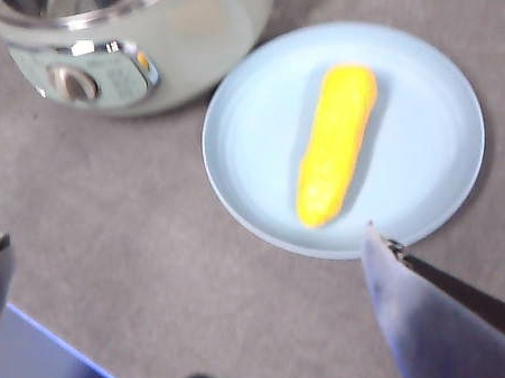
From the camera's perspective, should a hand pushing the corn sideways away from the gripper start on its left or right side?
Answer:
left
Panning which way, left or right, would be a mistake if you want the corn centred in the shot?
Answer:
left
